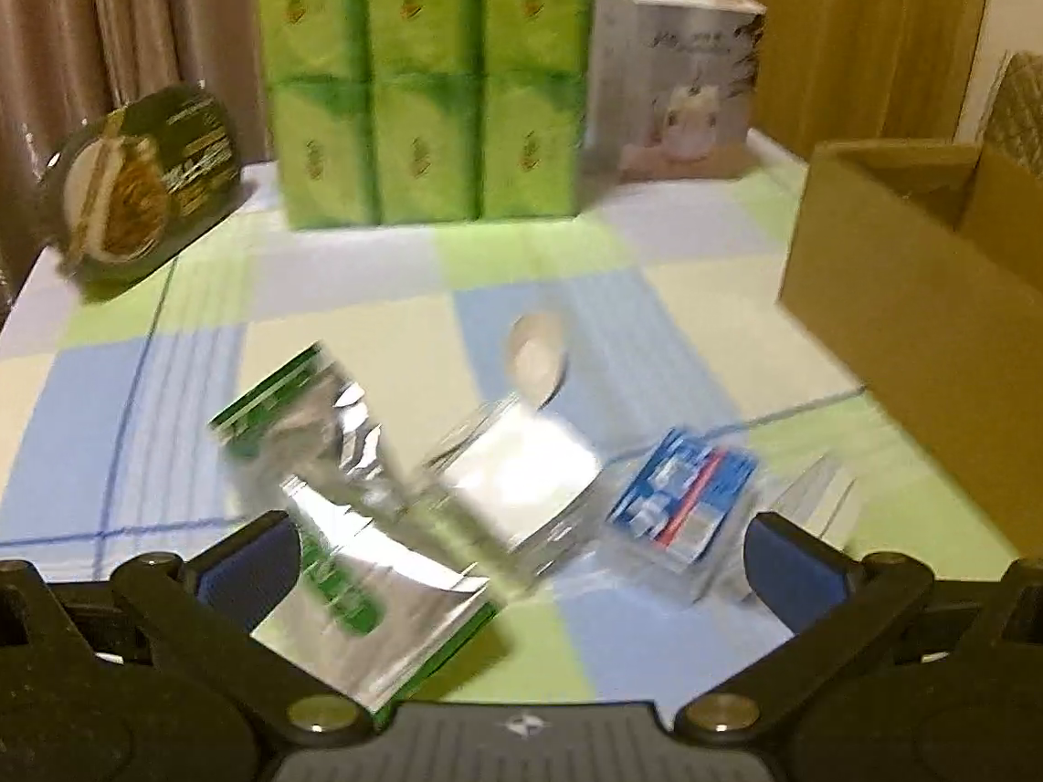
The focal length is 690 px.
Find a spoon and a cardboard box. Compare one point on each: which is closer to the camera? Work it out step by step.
Spoon: pixel (534, 342), depth ≈ 41.4 cm
Cardboard box: pixel (676, 57), depth ≈ 56.5 cm
Depths: 41.4 < 56.5
Closer to the camera: spoon
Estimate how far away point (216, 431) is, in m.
0.352
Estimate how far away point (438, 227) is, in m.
0.554
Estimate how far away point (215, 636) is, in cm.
7.2
